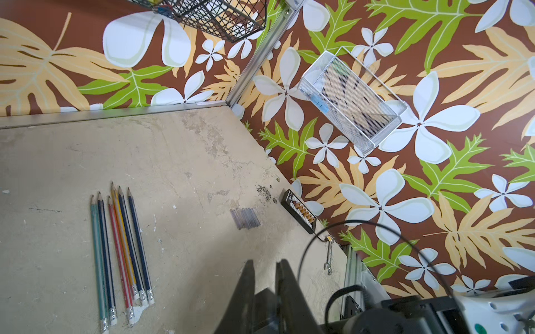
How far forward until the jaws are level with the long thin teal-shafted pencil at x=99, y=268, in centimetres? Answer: About 11.1 centimetres.
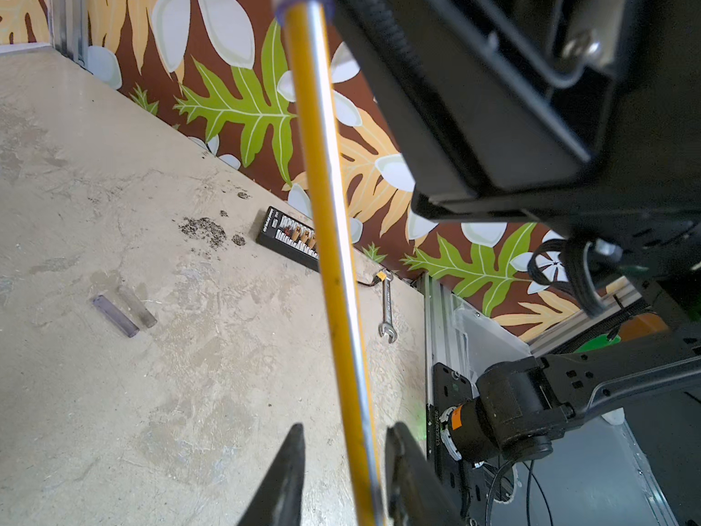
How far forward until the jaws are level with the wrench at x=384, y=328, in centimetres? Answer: About 32.2 centimetres.
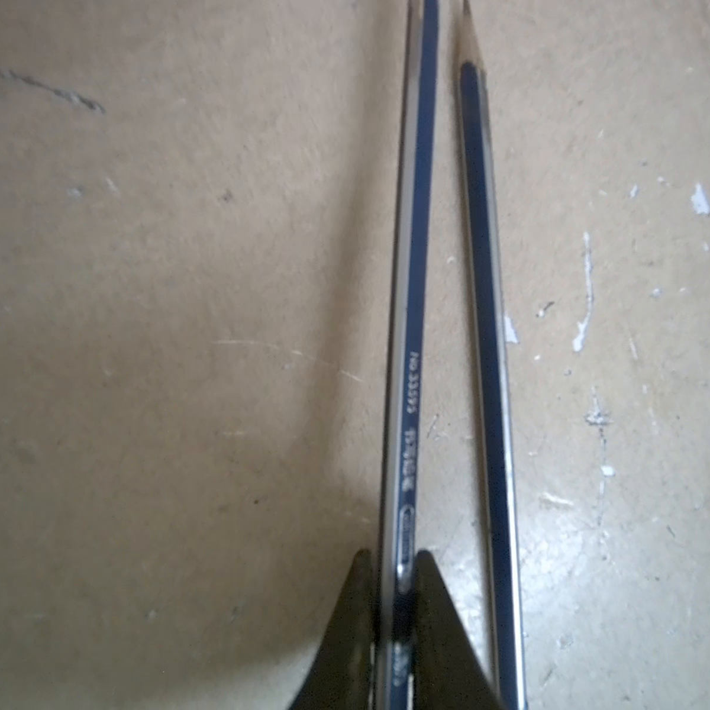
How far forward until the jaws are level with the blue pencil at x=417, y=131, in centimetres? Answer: About 4.6 centimetres.
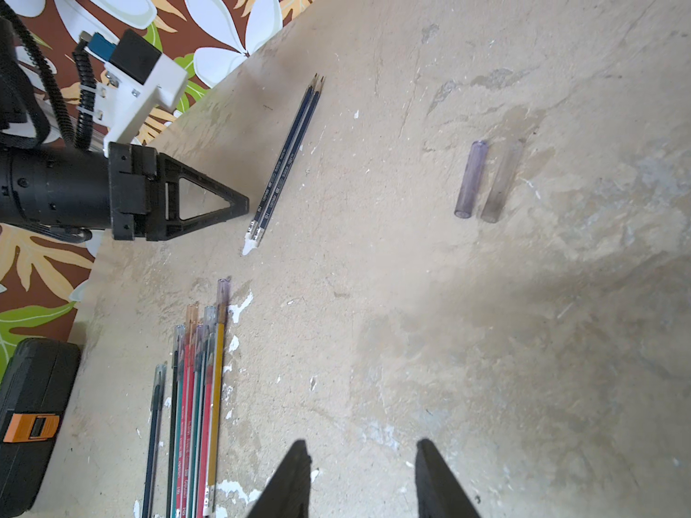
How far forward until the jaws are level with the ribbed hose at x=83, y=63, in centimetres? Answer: About 21.1 centimetres.
